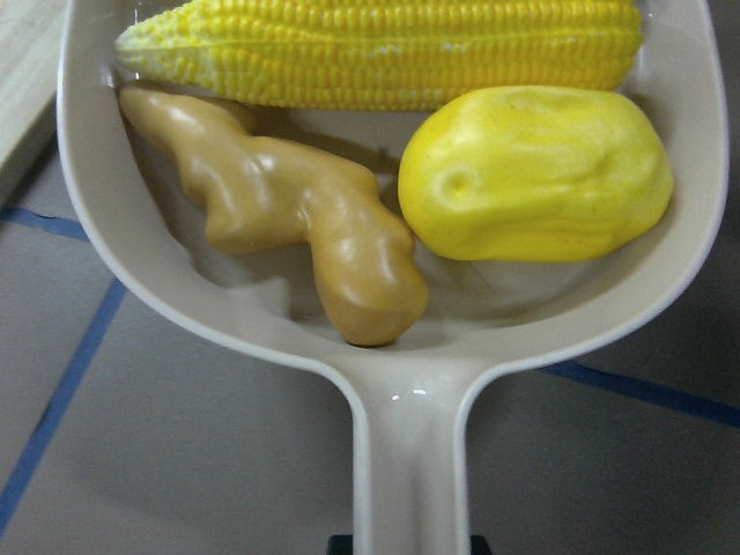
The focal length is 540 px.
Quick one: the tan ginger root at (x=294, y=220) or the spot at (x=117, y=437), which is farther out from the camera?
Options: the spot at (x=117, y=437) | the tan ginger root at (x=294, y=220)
the spot at (x=117, y=437)
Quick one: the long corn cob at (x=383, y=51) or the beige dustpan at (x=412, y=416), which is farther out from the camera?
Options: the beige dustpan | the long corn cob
the long corn cob
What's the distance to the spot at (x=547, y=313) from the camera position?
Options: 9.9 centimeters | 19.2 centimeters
19.2 centimeters
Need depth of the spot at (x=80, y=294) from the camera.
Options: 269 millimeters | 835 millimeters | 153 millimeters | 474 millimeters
269 millimeters
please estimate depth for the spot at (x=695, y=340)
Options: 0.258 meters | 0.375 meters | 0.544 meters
0.258 meters
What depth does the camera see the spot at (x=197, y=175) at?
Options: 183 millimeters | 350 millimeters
183 millimeters
